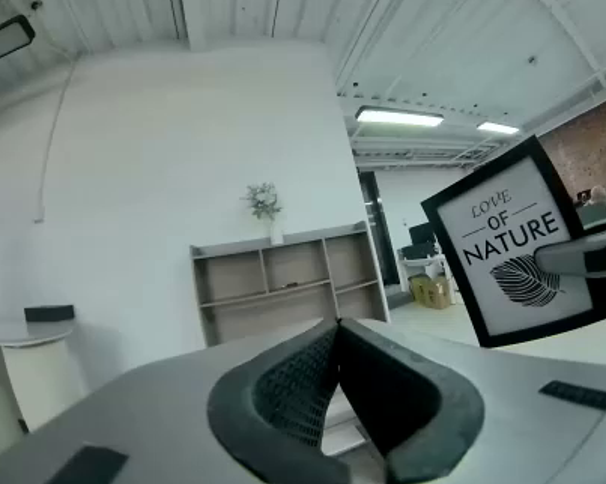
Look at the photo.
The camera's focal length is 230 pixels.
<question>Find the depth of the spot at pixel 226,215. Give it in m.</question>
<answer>1.25m</answer>
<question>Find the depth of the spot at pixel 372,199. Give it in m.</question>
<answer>4.79m</answer>
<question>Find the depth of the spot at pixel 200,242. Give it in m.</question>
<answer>1.21m</answer>
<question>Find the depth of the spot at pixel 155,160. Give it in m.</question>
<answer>1.20m</answer>
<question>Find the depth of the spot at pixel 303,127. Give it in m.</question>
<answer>1.40m</answer>
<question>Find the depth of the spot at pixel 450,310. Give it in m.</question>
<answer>3.05m</answer>
